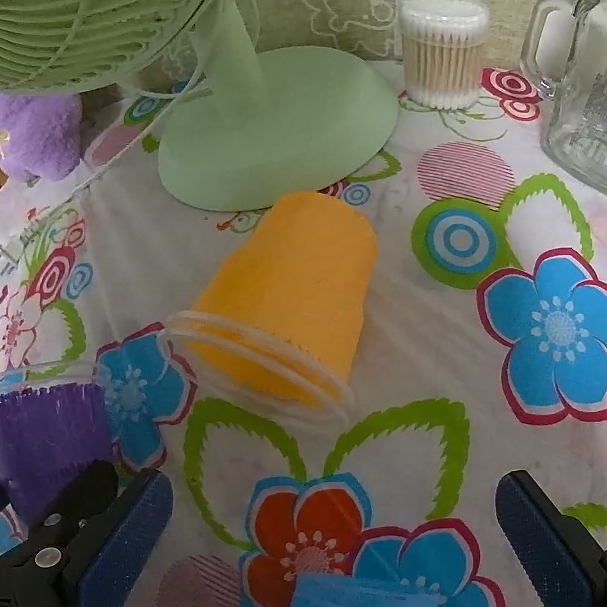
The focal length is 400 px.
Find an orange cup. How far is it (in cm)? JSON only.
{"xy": [277, 320], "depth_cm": 11.9}
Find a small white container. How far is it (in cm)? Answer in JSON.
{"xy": [458, 40], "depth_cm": 16.9}
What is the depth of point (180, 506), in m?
0.174
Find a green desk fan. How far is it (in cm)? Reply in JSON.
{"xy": [320, 116], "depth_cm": 21.1}
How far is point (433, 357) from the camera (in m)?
0.176
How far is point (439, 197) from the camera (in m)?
0.201
